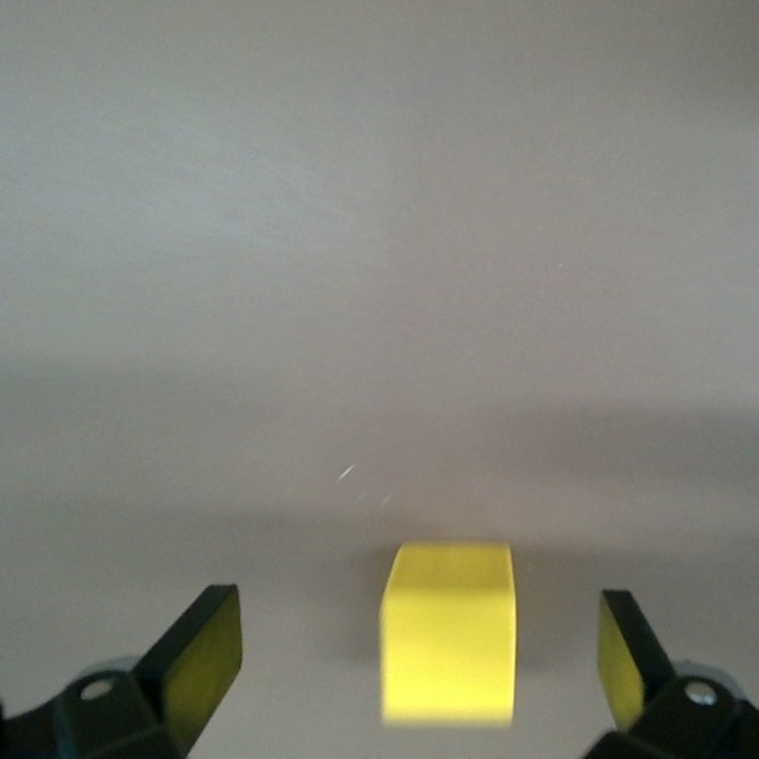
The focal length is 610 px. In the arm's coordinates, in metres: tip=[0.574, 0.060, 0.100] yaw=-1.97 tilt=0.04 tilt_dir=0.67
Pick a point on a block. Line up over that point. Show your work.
Block: at (449, 609)
Going straight down, the gripper lands at: (447, 497)
Gap right in the image: about 0.004 m
Gap up in the image: about -0.029 m
Image right, in the arm's axes = (cos(yaw), sin(yaw)) = (cos(-1.97), sin(-1.97)) = (-0.389, -0.921)
Image up, in the arm's axes = (-sin(yaw), cos(yaw)) = (0.921, -0.389)
Move = gap right * image right + gap up * image up = 0.004 * (-0.389, -0.921) + (-0.029) * (0.921, -0.389) = (-0.028, 0.008) m
Target = tip + move = (0.574, 0.060) + (-0.028, 0.008) = (0.546, 0.068) m
Length of the move = sqrt((-0.028)^2 + 0.008^2) = 0.029 m
Lined up to begin with (within 0.02 m)? 0.029 >= 0.02, so no
